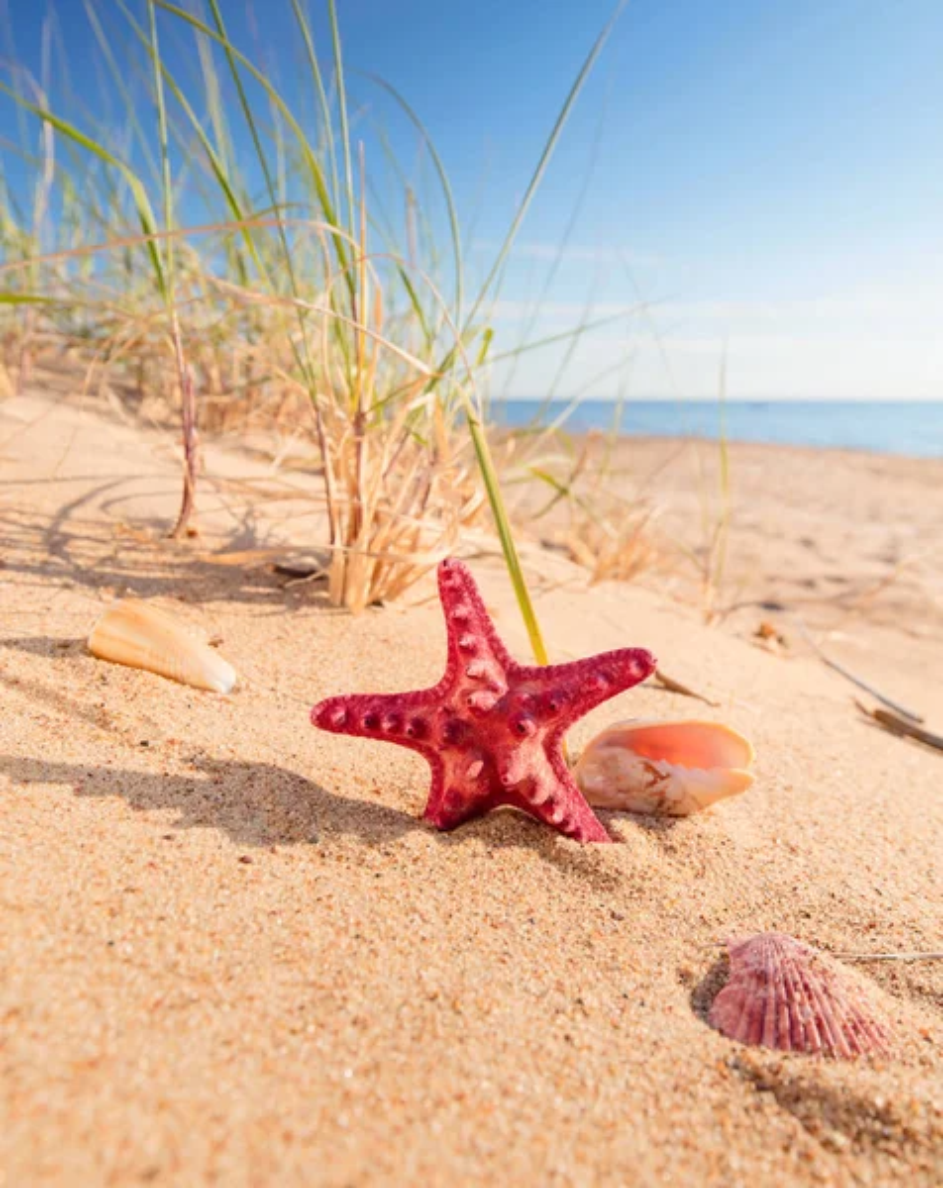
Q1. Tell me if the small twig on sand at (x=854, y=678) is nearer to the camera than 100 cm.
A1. Yes.

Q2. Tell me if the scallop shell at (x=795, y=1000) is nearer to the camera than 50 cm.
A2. Yes.

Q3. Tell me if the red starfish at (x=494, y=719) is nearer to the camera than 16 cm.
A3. No.

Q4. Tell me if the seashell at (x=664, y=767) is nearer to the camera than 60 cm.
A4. Yes.

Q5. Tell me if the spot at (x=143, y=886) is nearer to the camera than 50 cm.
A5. Yes.

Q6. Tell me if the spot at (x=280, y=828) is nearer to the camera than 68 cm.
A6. Yes.

